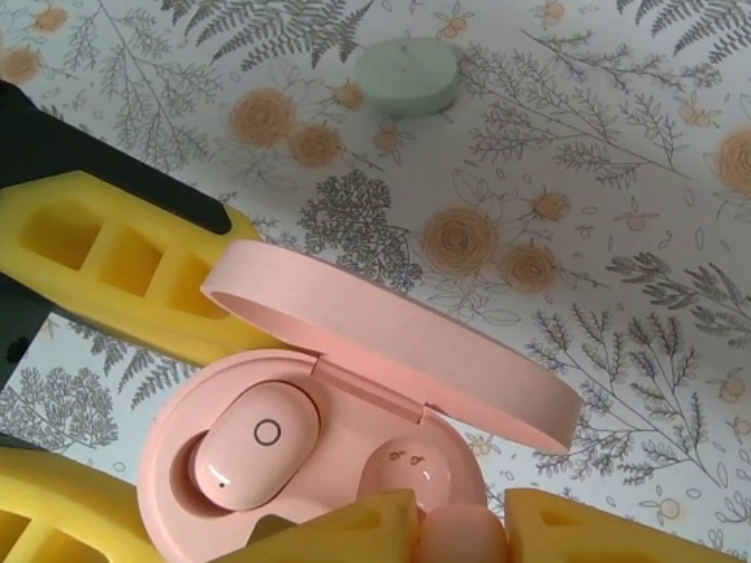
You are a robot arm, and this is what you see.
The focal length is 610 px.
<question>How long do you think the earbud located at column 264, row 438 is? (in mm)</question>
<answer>Probably 21 millimetres.</answer>
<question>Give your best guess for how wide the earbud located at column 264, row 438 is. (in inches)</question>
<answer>Around 0.6 inches across.</answer>
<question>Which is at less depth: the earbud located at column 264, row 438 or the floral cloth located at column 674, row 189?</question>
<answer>The earbud, I think.</answer>
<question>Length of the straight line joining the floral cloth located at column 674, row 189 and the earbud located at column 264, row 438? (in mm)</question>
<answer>299 millimetres</answer>
